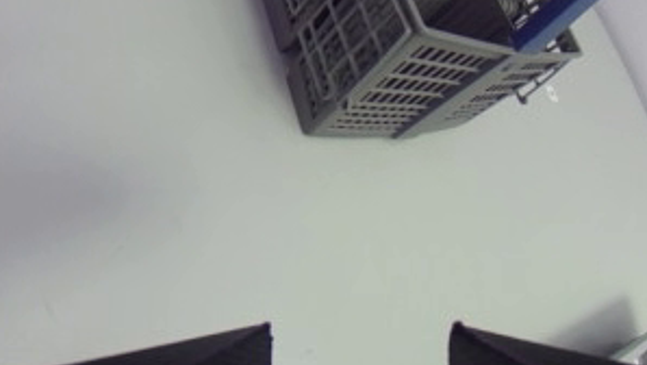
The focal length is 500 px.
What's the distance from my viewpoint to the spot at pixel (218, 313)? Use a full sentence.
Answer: The distance between the lens and the spot at pixel (218, 313) is 0.237 metres.
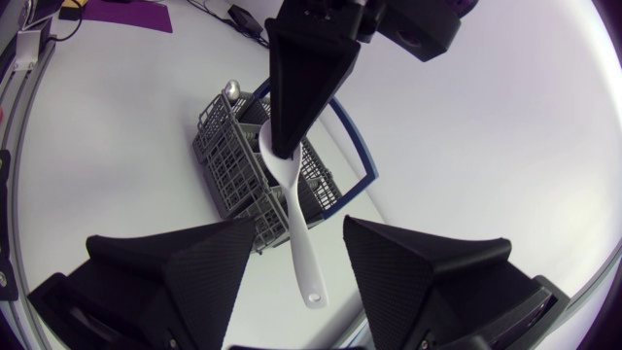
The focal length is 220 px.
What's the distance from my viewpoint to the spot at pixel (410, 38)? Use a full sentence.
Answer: The distance between the lens and the spot at pixel (410, 38) is 0.114 metres.
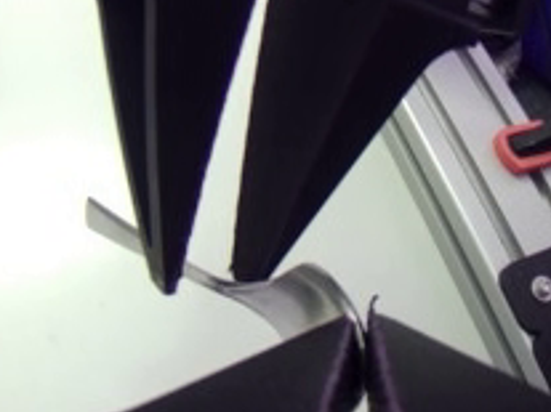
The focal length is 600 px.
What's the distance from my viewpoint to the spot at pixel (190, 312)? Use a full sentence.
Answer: The distance between the lens and the spot at pixel (190, 312) is 0.305 metres.
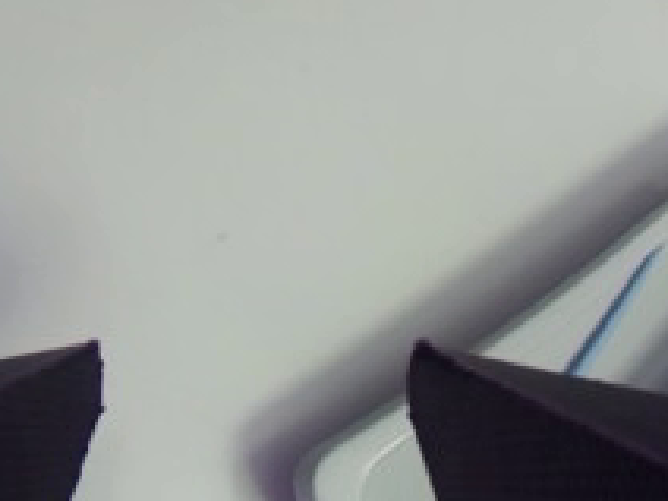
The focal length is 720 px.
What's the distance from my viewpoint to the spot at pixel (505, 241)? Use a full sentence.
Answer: The distance between the lens and the spot at pixel (505, 241) is 0.304 metres.
